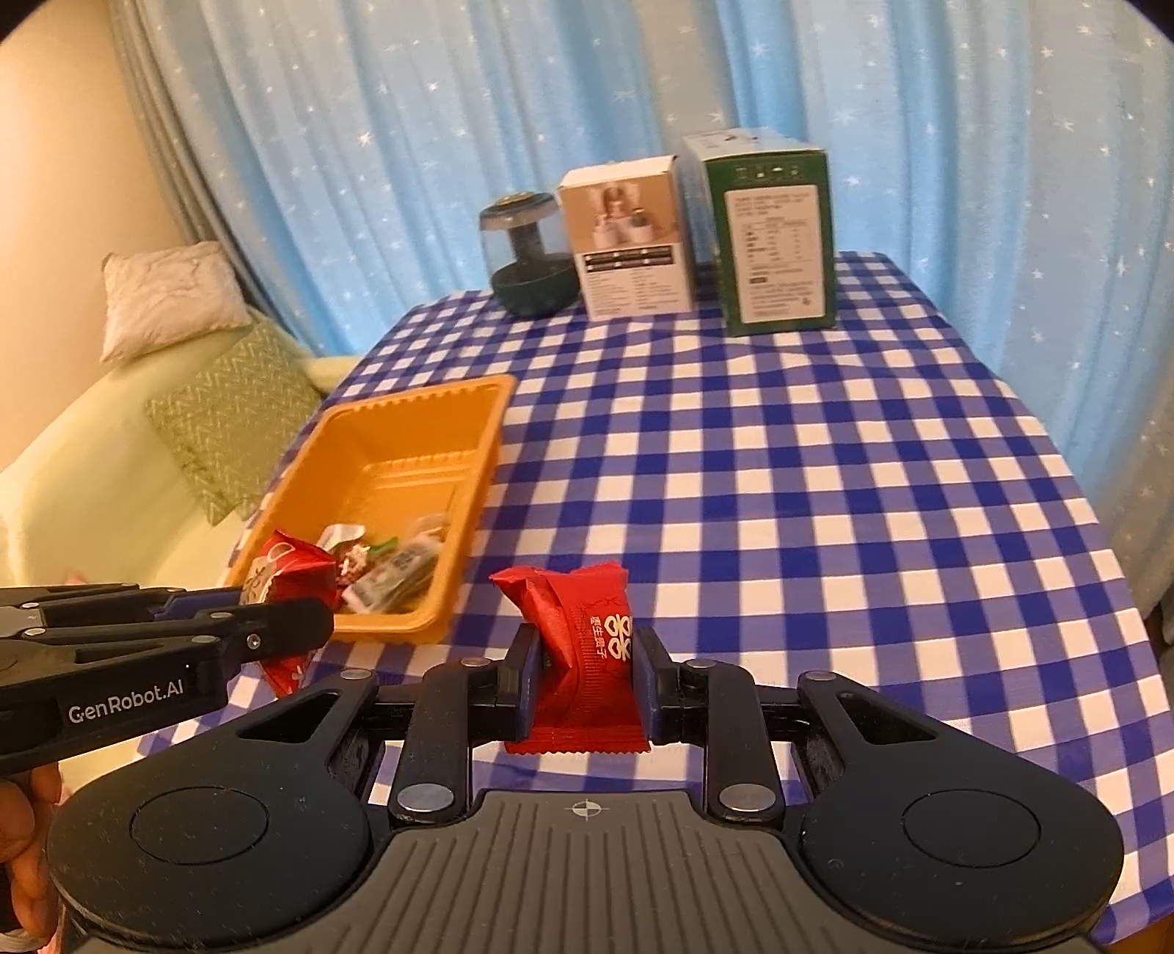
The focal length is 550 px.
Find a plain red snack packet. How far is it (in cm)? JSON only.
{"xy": [587, 632], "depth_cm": 13.8}
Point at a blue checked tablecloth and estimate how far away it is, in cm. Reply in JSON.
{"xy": [770, 477], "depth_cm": 41.6}
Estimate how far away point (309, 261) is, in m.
1.21
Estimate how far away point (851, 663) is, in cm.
29.4
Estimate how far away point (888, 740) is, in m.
0.07
